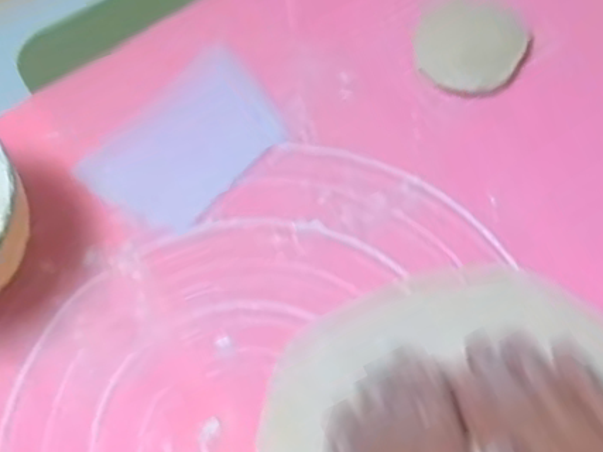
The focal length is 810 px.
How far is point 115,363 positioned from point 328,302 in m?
0.118

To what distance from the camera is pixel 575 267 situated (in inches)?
16.69

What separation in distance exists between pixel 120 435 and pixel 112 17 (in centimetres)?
26.8

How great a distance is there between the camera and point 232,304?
0.455 m

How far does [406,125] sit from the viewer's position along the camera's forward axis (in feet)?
1.587

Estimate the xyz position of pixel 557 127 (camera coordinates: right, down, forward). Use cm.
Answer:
(15.1, -5.9, 46.6)

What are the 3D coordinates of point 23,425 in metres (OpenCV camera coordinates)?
(-0.144, 0.106, 0.453)

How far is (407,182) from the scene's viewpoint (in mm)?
465

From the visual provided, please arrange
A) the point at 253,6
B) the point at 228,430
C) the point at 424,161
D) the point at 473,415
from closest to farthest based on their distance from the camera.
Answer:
the point at 473,415 < the point at 228,430 < the point at 424,161 < the point at 253,6

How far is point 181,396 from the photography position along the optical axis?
440mm

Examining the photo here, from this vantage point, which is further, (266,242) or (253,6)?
(253,6)

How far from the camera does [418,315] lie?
0.425m

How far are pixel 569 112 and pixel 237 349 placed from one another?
23.8 cm

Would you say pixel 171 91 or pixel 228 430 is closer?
pixel 228 430

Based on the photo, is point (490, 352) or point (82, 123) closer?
point (490, 352)

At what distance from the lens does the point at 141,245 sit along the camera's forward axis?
481 mm

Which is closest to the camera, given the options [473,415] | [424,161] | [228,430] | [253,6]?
[473,415]

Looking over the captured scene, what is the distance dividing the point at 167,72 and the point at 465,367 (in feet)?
0.865

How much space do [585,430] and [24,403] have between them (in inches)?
11.62

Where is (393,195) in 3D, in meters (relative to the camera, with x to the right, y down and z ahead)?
(0.053, -0.017, 0.463)

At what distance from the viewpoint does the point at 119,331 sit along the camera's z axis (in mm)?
464

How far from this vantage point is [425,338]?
0.414m

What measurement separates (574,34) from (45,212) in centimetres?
33.0
